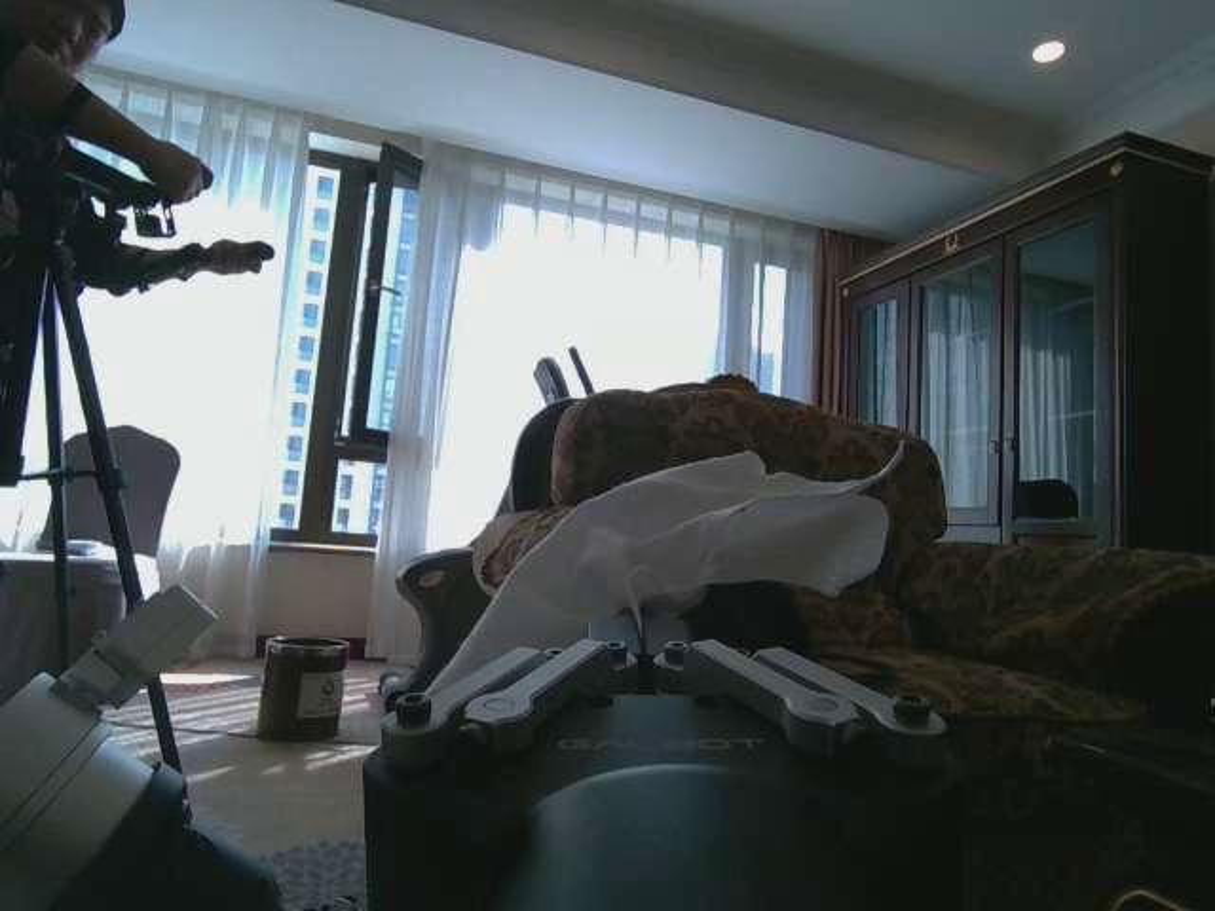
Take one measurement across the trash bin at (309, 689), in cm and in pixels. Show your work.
Actual size ~ 20.9 cm
Endpoints: (263, 684), (342, 694)
Apparent size = sqrt((342 - 263)**2 + (694 - 684)**2) = 80 px
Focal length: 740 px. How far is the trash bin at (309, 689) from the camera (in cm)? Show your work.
Distance = focal length * actual size / apparent size = 740 * 20.9 / 80 = 193.3 cm
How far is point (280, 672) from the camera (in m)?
1.990
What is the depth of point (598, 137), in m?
3.164
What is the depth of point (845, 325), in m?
3.793
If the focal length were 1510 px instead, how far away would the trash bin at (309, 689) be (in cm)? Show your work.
Distance = focal length * actual size / apparent size = 1510 * 20.9 / 80 = 394.5 cm
